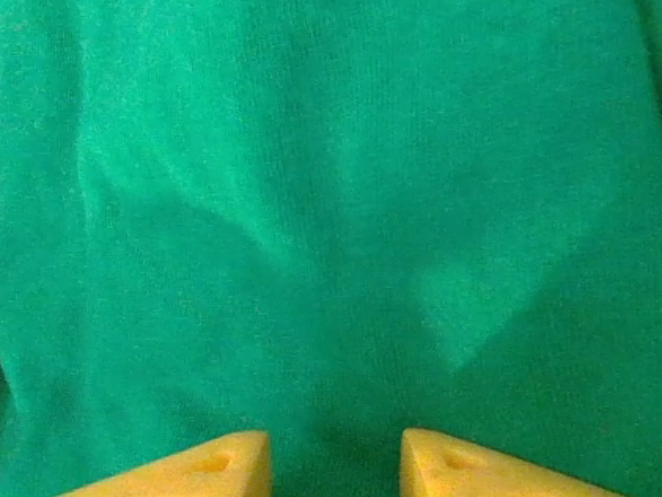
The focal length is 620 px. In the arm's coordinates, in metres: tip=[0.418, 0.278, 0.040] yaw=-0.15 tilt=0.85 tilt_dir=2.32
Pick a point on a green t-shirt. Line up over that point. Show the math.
Green t-shirt: at (296, 139)
Spot straight below the gripper: (366, 447)
Gap right in the picture ≈ -0.012 m
Gap up in the picture ≈ 0.051 m
Picture right, in the arm's axes = (cos(yaw), sin(yaw)) = (cos(-0.15), sin(-0.15)) = (0.989, -0.149)
Picture up, in the arm's axes = (-sin(yaw), cos(yaw)) = (0.149, 0.989)
Move = gap right × picture right + gap up × picture up = -0.012 × (0.989, -0.149) + 0.051 × (0.149, 0.989) = (-0.004, 0.052) m
Target = tip + move = (0.418, 0.278) + (-0.004, 0.052) = (0.414, 0.330) m
Length of the move = √((-0.004)² + 0.052²) = 0.052 m
Lined up before moving (within 0.02 m)? 0.052 ≥ 0.02, so no
